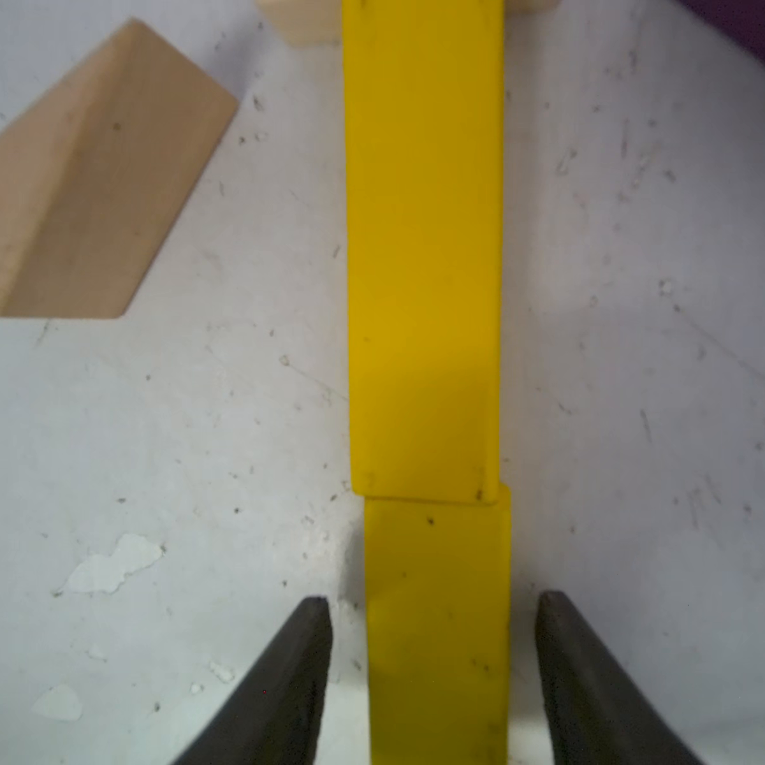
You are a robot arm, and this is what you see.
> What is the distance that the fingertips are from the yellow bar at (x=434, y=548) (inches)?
approx 0.7in
